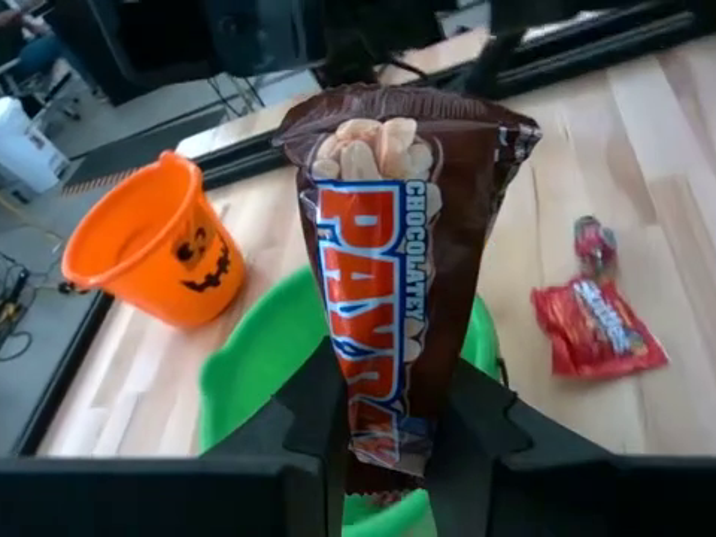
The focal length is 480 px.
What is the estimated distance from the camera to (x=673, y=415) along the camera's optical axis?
0.959 ft

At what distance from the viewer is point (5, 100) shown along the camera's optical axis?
3425mm

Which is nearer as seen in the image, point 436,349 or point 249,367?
point 436,349

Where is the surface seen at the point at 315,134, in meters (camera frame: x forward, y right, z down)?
(0.076, -0.007, -0.021)

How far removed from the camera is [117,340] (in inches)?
22.68

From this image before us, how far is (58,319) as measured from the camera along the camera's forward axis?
2.38 meters

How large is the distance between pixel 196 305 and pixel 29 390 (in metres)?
2.17

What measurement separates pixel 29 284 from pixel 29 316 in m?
0.35

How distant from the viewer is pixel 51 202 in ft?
11.33

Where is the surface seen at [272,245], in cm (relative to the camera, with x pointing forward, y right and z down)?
(56.2, -10.1, -2.7)

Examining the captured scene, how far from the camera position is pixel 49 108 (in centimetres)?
459.7

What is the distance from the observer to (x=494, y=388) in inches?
3.12

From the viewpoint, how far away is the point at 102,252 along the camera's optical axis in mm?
512

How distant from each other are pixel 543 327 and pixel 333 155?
32.0cm

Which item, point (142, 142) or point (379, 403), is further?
point (142, 142)

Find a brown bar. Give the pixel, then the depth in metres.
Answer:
(393, 284), 0.074 metres

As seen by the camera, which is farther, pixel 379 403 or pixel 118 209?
pixel 118 209

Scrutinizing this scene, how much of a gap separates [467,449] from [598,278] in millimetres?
329
